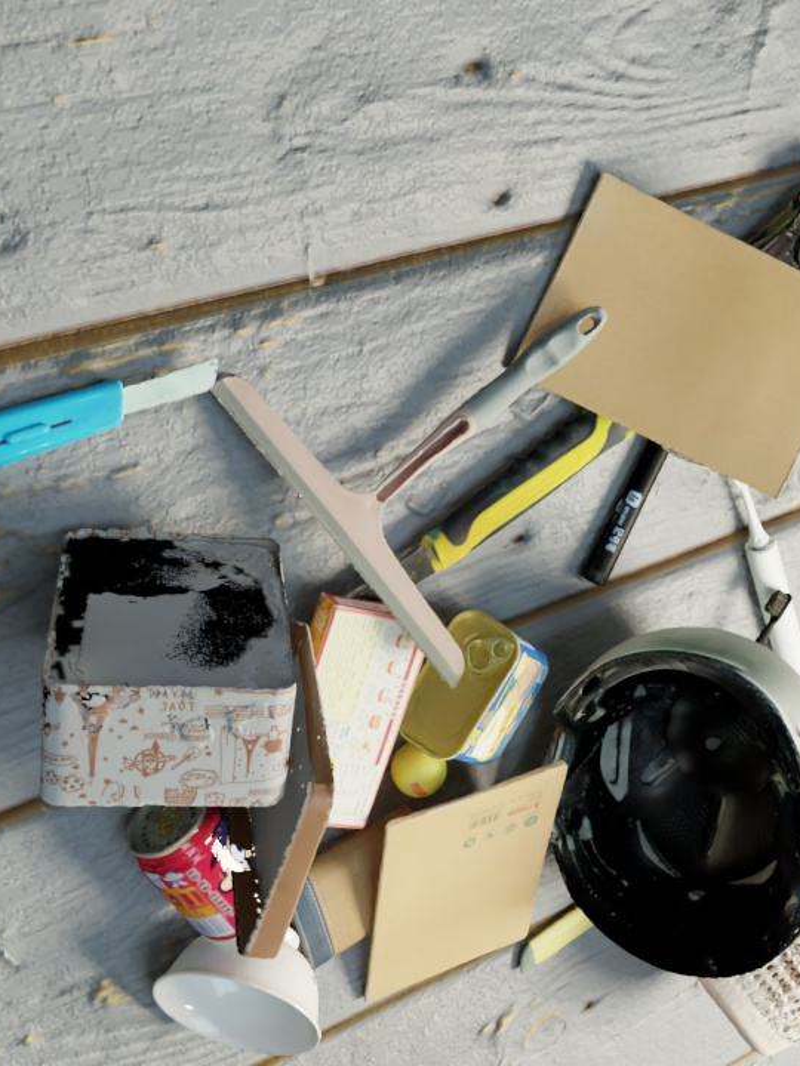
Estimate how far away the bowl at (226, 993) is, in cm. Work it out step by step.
Endpoints: (152, 993), (318, 993)
Real span ≈ 11.4 cm
Apparent span = 318 − 152 = 166 px
Focal length ≈ 1360 px
Distance = focal length × real span ÷ apparent span = 1360 × 11.4 ÷ 166 = 93.4 cm
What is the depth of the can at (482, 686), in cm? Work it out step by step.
Endpoints: (506, 626), (433, 757)
Real span ≈ 10.6 cm
Apparent span = √((506 − 433)² + (757 − 626)²) = 150 px
Distance = focal length × real span ÷ apparent span = 1360 × 10.6 ÷ 150 = 96.1 cm
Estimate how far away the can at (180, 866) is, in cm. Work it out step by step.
Endpoints: (130, 817), (237, 930)
Real span ≈ 10.2 cm
Apparent span = √((237 − 130)² + (930 − 817)²) = 156 px
Distance = focal length × real span ÷ apparent span = 1360 × 10.2 ÷ 156 = 88.9 cm
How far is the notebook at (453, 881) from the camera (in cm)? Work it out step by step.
Endpoints: (565, 764), (366, 999)
Real span ≈ 22.9 cm
Apparent span = √((565 − 366)² + (999 − 764)²) = 308 px
Distance = focal length × real span ÷ apparent span = 1360 × 22.9 ÷ 308 = 101.1 cm
